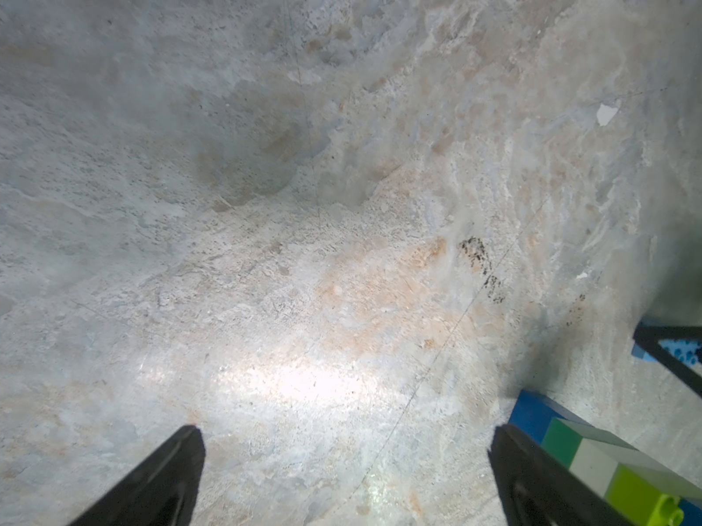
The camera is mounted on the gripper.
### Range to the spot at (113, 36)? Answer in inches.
5.2 inches.

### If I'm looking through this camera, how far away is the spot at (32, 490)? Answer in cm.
15.1 centimetres.

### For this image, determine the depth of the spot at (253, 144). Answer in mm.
156 millimetres.

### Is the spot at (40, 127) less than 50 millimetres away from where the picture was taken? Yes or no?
No.

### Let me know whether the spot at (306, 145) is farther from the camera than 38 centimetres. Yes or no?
No.

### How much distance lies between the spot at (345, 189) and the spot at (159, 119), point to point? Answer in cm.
9.8 centimetres.

